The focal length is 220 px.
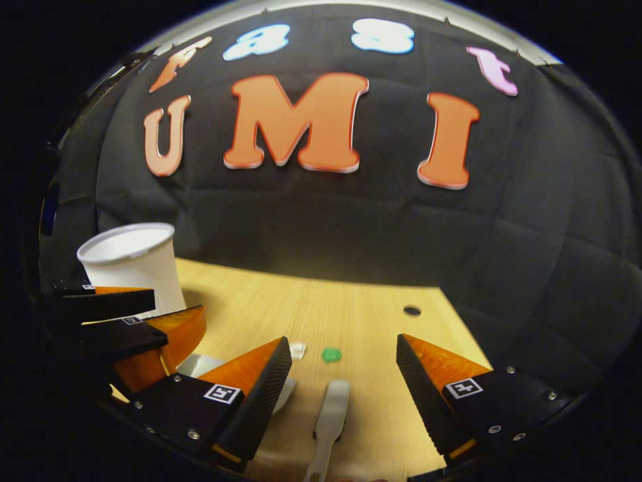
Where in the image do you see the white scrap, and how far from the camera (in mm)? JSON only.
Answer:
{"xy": [298, 349], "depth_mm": 382}

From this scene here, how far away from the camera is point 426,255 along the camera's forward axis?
60.8 centimetres

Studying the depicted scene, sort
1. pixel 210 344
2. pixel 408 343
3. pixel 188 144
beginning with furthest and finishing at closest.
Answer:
pixel 188 144, pixel 210 344, pixel 408 343

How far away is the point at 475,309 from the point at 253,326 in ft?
2.430

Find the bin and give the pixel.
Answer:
[134,264]

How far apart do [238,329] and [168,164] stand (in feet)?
2.216

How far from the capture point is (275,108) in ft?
1.622

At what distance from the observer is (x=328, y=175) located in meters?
0.561

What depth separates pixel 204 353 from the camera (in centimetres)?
33.6

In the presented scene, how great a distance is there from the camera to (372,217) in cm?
59.3

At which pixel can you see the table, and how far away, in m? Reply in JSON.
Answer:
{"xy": [368, 314], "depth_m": 0.517}

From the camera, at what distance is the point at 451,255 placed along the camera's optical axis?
0.589m

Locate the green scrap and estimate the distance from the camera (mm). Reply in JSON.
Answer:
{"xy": [331, 354], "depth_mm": 365}

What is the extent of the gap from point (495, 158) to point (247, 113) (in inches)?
29.84

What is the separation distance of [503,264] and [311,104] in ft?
2.759

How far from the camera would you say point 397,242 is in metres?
0.608

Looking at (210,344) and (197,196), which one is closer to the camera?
(210,344)

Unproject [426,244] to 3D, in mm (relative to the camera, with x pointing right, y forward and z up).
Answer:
(320, 593, -11)

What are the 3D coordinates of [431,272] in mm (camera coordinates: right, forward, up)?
(358, 624, -114)

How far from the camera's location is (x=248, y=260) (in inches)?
28.03

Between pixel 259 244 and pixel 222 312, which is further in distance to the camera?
pixel 259 244

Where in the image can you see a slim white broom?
[330, 412]
